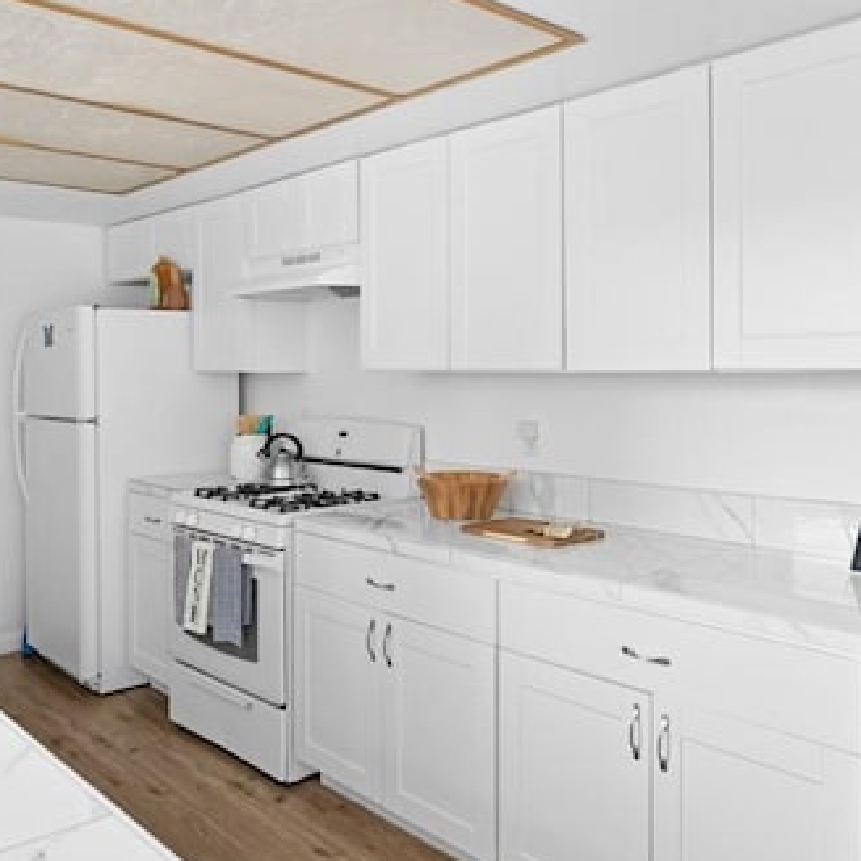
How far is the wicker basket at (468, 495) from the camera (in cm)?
320.9
